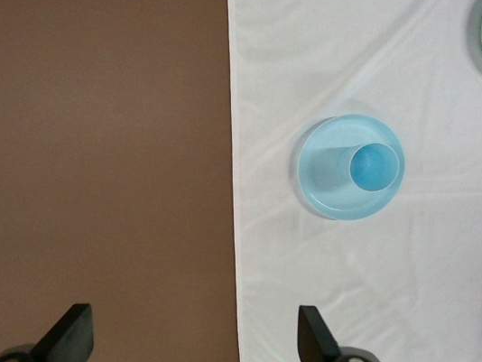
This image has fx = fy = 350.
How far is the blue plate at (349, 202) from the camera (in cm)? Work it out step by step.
Physical size: about 18.3 cm
Edge pixels: (351, 115), (351, 218)
Apparent size = 218 - 115 = 103 px
Distance from the camera = focal length * physical size / apparent size = 350 * 18.3 / 103 = 62.2 cm
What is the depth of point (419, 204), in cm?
62.7
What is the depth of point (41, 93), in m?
0.61
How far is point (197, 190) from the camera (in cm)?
63.4
